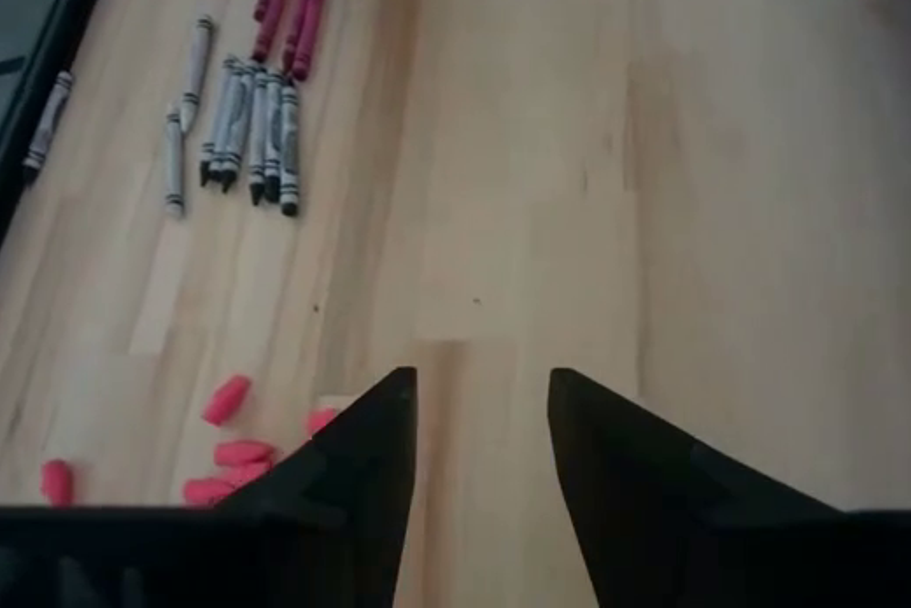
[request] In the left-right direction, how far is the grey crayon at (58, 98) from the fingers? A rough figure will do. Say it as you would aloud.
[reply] Left two hundred seventy-nine millimetres.
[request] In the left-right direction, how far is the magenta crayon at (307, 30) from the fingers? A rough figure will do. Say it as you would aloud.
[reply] Left ninety millimetres.
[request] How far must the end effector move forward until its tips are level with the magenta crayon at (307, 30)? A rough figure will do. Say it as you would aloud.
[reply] Two hundred seventy-one millimetres.
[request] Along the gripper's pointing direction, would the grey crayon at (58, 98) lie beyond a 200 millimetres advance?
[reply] Yes.
